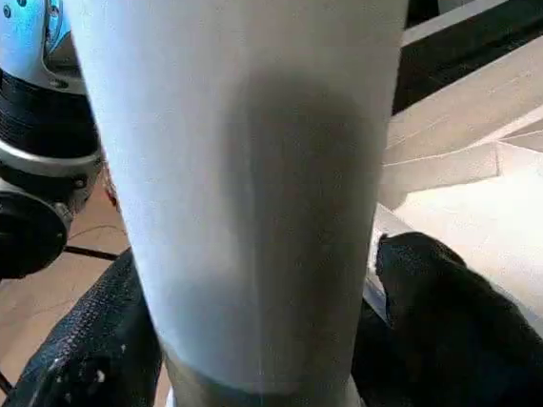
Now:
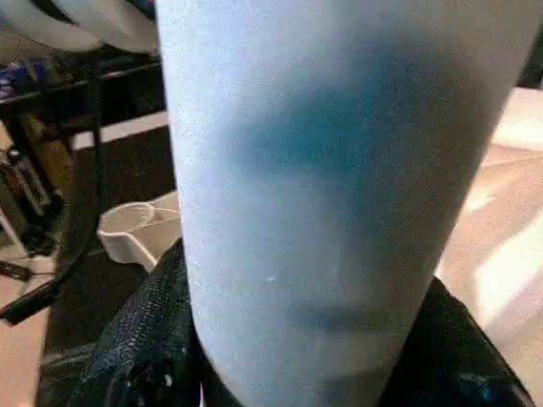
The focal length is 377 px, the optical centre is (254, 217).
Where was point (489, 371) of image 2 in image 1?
on the gripper
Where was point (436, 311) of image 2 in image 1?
on the gripper
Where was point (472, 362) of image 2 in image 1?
on the gripper
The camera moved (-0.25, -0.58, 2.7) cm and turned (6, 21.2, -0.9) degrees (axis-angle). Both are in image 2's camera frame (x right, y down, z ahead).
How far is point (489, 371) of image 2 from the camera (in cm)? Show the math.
Same point in image 1: it moves with the camera, so can't triangulate
Estimated depth ≈ 6.4 cm
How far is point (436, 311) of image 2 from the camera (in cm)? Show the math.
Same point in image 1: it moves with the camera, so can't triangulate
Estimated depth ≈ 7.5 cm
